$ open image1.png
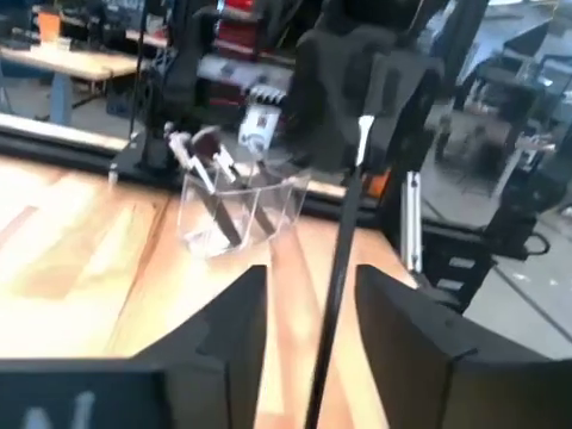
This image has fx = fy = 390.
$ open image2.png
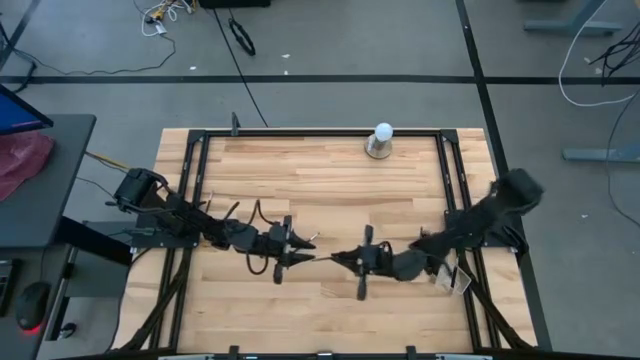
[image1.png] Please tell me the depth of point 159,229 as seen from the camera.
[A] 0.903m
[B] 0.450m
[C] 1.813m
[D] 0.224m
B
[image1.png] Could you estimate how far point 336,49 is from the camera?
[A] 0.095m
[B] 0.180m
B
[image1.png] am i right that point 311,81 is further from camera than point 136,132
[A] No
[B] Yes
A
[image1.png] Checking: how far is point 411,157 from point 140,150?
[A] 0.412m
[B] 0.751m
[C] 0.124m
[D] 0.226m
A
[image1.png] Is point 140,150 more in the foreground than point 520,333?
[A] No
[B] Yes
B
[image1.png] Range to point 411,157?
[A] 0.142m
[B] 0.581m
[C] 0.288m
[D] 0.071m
B
